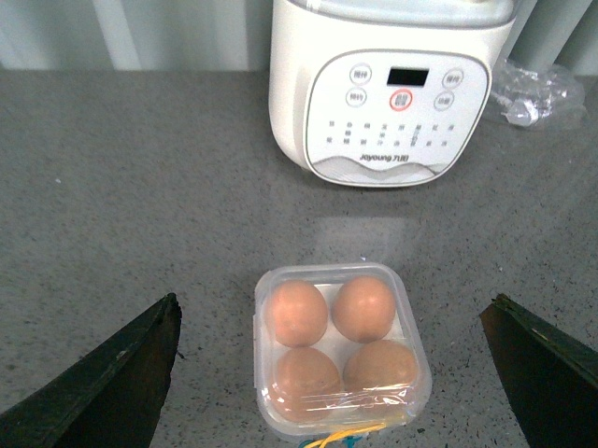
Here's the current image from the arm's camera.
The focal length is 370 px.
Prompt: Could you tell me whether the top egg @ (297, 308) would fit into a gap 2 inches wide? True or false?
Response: True.

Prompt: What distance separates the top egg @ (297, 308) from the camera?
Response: That's 232 millimeters.

